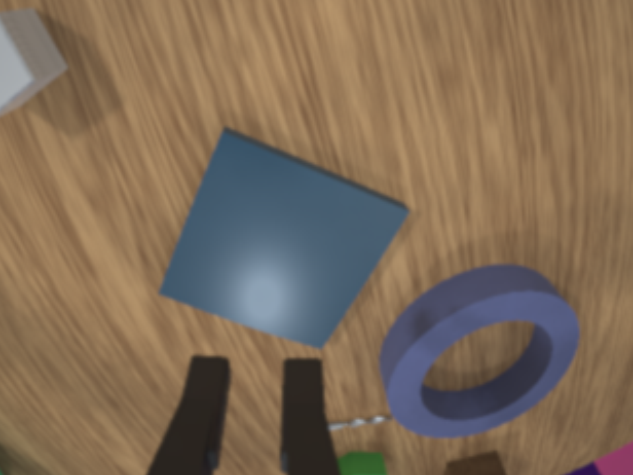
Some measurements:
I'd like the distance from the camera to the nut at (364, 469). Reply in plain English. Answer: In camera coordinates, the nut at (364, 469) has a depth of 27.5 cm.
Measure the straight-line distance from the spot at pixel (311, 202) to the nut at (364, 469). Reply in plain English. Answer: Measured in 3D, the distance from the spot at pixel (311, 202) to the nut at (364, 469) is 19.3 cm.
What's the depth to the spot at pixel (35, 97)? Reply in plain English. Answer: The image puts the spot at pixel (35, 97) at a depth of 16.0 cm.
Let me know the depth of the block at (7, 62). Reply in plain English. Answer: In this image, the depth of the block at (7, 62) is roughly 12.5 cm.
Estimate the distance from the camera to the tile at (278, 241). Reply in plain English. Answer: The depth at the tile at (278, 241) is 19.2 cm.
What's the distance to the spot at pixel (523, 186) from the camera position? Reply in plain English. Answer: The estimated depth of the spot at pixel (523, 186) from the camera is 19.8 cm.
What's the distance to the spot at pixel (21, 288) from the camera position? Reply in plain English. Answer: The camera sees the spot at pixel (21, 288) at a depth of 20.6 cm.
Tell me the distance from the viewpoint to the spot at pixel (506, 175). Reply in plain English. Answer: The spot at pixel (506, 175) lies at roughly 19.4 cm from the camera.
